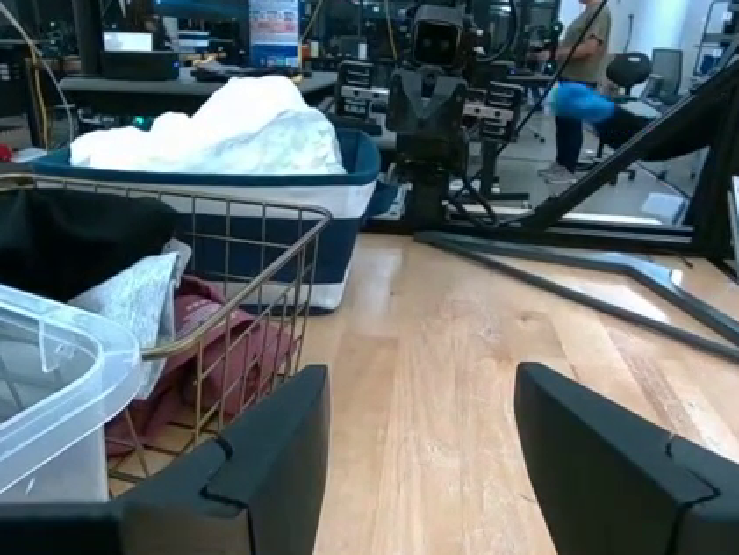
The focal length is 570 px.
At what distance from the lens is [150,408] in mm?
331

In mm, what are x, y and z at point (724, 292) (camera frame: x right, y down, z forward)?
(388, 16, 620)

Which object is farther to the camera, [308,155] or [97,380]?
[308,155]

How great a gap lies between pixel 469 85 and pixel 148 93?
0.745 meters

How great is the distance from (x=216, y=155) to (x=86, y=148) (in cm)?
13.0

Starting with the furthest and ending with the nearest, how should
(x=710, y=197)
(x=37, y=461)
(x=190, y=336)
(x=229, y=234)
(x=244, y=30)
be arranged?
(x=244, y=30) > (x=710, y=197) > (x=229, y=234) > (x=190, y=336) > (x=37, y=461)

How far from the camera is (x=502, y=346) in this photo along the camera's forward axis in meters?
0.482

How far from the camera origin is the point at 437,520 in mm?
302

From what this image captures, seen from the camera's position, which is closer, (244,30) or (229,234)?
(229,234)

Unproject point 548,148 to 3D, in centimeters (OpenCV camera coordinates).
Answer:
(177.6, -128.2, 566.3)

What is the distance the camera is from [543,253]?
68.7cm

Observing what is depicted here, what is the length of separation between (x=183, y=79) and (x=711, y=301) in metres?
1.014

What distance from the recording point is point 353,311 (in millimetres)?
536

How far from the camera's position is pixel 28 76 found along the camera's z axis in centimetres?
437.6

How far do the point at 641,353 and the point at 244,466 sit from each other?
486 mm

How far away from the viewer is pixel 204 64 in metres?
1.172

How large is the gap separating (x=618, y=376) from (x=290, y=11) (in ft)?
3.342

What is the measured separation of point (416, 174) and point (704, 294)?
0.359m

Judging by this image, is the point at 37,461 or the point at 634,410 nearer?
the point at 37,461

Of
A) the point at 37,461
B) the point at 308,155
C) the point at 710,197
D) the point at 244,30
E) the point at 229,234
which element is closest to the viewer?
the point at 37,461

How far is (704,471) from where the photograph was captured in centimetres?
6.4

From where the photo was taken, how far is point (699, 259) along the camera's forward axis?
716mm

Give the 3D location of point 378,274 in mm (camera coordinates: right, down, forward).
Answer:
(9, -3, 624)
